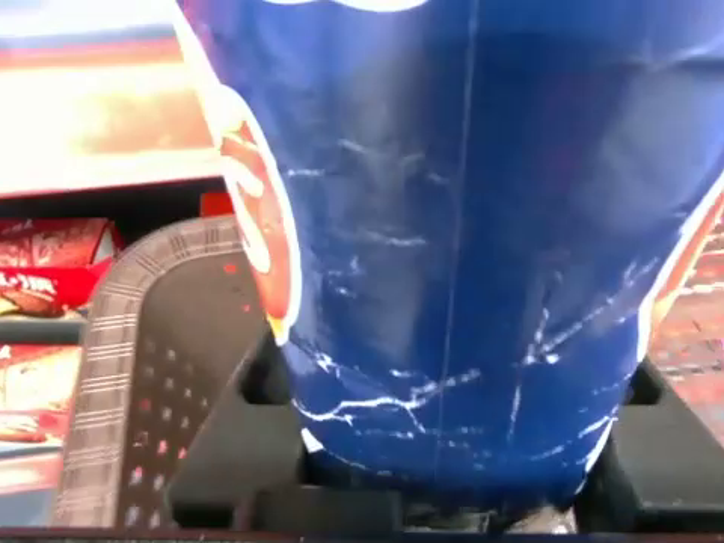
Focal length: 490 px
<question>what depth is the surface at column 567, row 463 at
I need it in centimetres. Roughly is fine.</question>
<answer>approx. 7 cm</answer>
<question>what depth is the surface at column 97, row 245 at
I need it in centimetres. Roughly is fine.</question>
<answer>approx. 50 cm</answer>
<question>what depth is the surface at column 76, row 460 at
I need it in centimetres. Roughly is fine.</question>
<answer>approx. 15 cm</answer>
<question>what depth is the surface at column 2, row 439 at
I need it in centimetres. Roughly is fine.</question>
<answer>approx. 43 cm</answer>
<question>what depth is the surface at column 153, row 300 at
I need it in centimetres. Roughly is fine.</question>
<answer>approx. 18 cm</answer>
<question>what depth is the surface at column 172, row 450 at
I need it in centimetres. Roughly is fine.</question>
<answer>approx. 17 cm</answer>
